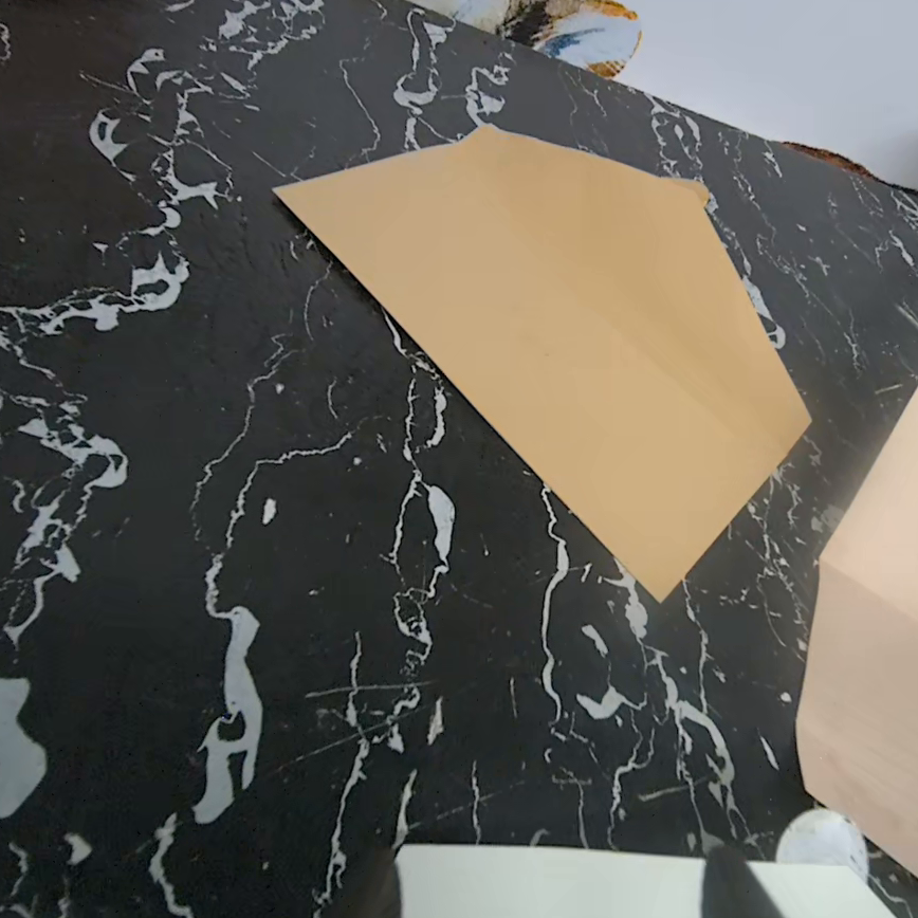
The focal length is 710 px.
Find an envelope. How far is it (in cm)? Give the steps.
Location: (546, 260)
Edge pixels: (446, 144), (762, 484)
Size in pixels = sqrt((762 - 446)^2 + (484 - 144)^2) = 464 px
True size: about 21.5 cm
Distance from the camera = focal length * true size / size in pixels = 710 * 21.5 / 464 = 32.9 cm
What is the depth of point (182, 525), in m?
0.204
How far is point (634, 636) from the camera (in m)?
0.242
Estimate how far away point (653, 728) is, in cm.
22.6
